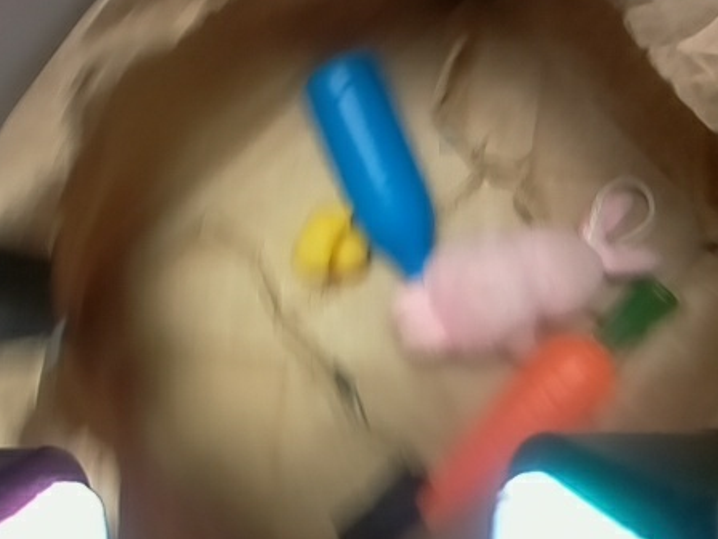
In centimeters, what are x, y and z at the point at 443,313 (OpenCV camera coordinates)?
(3.1, 1.6, 19.9)

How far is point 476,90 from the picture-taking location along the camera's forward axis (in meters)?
0.23

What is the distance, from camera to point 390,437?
22.5 cm

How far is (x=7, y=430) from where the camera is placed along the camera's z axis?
14.0 cm

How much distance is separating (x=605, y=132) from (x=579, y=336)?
8.5 centimetres

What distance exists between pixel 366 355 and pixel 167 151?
12.2cm

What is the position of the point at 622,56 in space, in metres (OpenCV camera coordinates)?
(0.103, -0.083, 0.218)

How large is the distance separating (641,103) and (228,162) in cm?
17.2

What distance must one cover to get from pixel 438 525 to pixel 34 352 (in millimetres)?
165

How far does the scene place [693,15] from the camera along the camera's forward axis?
12.9 centimetres

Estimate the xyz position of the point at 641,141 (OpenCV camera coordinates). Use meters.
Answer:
(0.114, -0.051, 0.225)

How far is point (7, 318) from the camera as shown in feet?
0.49

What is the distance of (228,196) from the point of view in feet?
0.78

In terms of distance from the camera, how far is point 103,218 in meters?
0.21

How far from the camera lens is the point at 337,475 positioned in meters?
0.23

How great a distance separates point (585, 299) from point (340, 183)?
10.1 cm

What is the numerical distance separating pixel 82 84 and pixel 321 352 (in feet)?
0.46

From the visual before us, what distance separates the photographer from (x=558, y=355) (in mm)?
207
